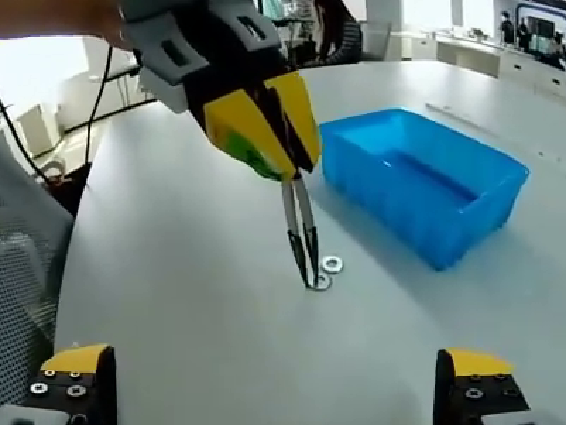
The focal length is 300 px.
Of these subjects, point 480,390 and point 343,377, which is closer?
point 480,390

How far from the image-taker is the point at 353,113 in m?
0.44

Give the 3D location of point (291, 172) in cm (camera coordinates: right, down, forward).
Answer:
(0.4, -1.7, 12.5)

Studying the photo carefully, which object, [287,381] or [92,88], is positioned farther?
[92,88]

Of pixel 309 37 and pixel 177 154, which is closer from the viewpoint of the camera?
pixel 177 154

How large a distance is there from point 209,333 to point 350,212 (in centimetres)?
14.8

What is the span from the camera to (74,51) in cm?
295.8

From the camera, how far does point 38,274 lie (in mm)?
202

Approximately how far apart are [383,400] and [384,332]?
0.136 ft

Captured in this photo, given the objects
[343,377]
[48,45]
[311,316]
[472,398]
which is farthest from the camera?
[48,45]

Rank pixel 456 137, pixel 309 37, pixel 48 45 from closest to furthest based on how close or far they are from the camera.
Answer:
pixel 456 137 → pixel 309 37 → pixel 48 45

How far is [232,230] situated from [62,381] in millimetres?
181

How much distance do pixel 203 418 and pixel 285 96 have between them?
6.37 inches

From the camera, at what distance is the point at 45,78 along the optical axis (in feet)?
9.50

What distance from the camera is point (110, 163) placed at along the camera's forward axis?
0.40m

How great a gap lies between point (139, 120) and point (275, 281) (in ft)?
1.79

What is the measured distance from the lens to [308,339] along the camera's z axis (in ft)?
0.51

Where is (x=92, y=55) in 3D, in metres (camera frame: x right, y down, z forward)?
(-2.655, -2.217, 3.130)

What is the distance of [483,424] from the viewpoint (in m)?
0.05

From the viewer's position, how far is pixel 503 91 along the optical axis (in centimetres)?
61.9

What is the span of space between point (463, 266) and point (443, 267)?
0.064 feet

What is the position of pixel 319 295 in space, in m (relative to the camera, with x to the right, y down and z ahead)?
(0.023, 0.051, 0.179)

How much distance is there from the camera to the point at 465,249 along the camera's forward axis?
0.18 meters
